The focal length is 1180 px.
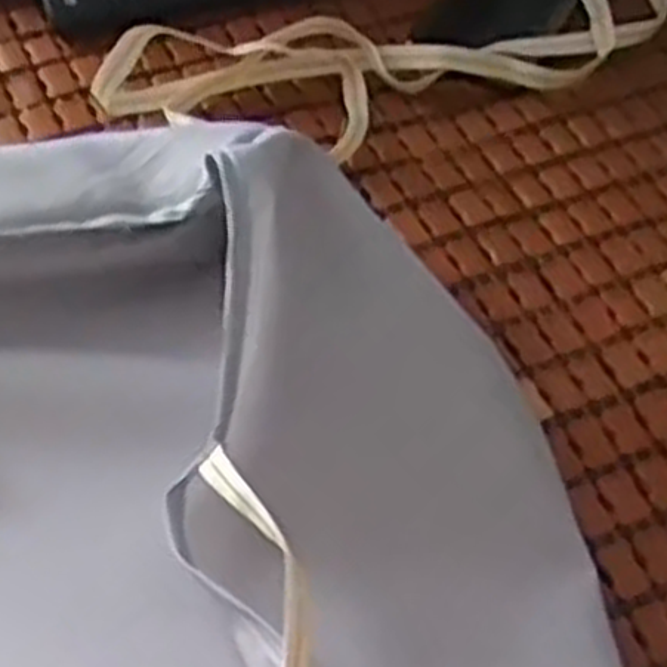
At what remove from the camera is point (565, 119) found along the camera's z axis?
68.1 centimetres

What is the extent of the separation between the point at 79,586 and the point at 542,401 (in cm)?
22.7

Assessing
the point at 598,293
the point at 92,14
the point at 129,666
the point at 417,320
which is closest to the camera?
the point at 129,666

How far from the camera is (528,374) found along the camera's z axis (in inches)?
22.14

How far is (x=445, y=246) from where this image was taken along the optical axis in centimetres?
60.6

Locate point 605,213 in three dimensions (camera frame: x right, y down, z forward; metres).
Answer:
(0.145, -0.064, 0.629)

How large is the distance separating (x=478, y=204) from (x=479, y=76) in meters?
0.095

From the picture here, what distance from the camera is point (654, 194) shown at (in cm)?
64.3

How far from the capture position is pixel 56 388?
1.662ft

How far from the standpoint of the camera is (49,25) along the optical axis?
2.221 feet

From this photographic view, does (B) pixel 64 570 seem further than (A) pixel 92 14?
No

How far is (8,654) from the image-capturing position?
1.438 feet

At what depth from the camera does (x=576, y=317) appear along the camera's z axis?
1.931 feet

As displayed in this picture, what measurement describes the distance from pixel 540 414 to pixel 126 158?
0.225m

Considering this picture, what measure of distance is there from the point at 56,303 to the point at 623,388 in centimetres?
26.7

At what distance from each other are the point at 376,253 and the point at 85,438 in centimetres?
15.5

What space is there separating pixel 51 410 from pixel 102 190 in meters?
0.103

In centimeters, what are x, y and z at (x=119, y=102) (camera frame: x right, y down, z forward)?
(-11.7, -12.6, 64.0)

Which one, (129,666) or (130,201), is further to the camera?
(130,201)

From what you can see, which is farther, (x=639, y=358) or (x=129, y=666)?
(x=639, y=358)

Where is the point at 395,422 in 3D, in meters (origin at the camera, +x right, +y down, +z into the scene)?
(0.026, 0.037, 0.496)

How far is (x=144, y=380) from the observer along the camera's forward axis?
504 mm

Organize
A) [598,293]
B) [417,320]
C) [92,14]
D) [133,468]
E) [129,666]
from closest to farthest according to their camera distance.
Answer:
[129,666] → [133,468] → [417,320] → [598,293] → [92,14]
